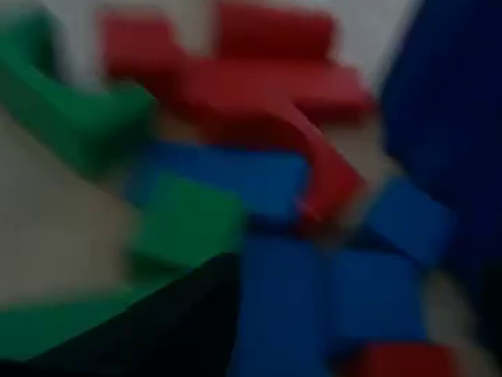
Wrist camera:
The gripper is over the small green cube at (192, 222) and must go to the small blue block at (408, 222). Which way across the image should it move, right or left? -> right
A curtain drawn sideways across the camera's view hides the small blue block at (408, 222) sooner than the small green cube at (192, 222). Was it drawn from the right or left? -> right
